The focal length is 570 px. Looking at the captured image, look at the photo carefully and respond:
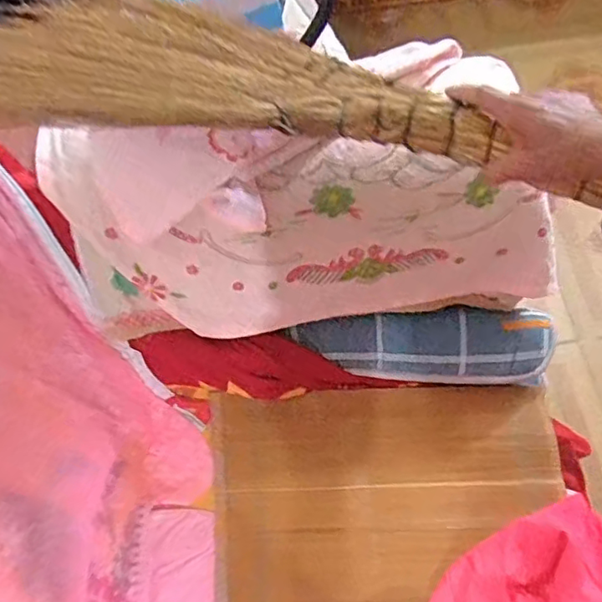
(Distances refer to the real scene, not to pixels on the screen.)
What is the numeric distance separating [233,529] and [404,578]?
23.4 centimetres

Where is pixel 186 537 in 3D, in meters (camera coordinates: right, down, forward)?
(-0.153, 0.319, 0.747)

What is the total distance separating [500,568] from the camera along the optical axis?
2.122ft

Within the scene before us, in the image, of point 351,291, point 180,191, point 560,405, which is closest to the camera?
point 180,191

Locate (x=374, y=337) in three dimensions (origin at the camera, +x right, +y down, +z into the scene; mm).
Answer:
(104, 52, 780)

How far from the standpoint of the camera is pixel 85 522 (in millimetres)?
652

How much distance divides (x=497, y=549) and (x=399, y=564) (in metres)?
0.132

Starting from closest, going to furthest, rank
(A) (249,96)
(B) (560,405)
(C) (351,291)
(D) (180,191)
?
(A) (249,96) < (D) (180,191) < (C) (351,291) < (B) (560,405)

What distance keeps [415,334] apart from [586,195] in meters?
0.343

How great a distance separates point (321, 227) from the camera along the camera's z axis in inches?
26.61

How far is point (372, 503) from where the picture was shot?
0.740m

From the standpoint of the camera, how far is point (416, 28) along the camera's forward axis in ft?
5.800

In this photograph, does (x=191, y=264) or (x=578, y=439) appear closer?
(x=191, y=264)

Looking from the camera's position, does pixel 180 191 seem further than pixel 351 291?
No

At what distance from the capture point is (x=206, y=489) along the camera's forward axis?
0.783 m

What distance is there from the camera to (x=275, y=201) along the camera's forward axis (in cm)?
66.8

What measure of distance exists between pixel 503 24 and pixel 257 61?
1490 millimetres

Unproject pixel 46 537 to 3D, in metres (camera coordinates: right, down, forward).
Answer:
(-0.265, 0.248, 0.593)

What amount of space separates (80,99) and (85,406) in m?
0.356

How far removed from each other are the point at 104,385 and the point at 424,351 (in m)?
0.419

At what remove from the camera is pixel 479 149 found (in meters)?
0.492

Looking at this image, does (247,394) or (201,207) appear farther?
(247,394)

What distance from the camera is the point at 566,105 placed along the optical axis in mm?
442
